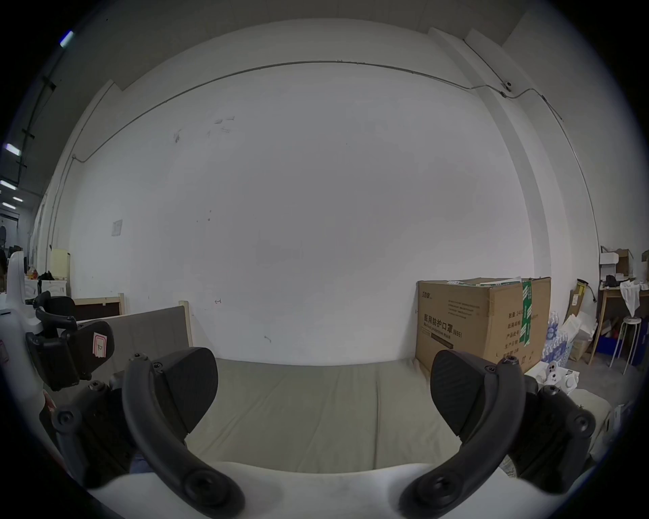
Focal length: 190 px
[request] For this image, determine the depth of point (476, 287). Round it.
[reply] 57 cm.
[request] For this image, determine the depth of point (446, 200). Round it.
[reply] 111 cm.
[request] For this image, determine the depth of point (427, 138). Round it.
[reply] 114 cm.
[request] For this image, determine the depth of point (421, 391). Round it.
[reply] 67 cm.
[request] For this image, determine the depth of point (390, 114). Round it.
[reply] 116 cm.
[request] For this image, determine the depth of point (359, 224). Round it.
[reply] 111 cm.
